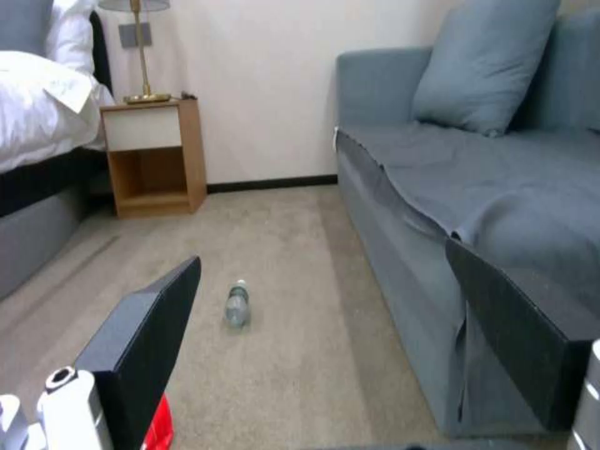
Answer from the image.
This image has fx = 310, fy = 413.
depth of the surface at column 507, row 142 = 2.9 ft.
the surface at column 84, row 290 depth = 3.4 ft.
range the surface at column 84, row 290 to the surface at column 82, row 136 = 2.0 ft.
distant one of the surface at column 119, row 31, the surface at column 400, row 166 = The surface at column 119, row 31.
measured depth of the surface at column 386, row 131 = 4.0 ft.
